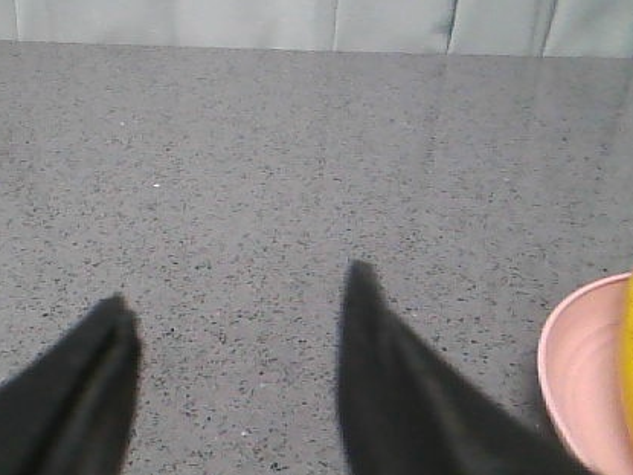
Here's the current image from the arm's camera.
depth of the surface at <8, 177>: 50.5 cm
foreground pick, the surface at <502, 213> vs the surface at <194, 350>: the surface at <194, 350>
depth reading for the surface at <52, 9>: 70.8 cm
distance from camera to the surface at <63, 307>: 39.9 cm
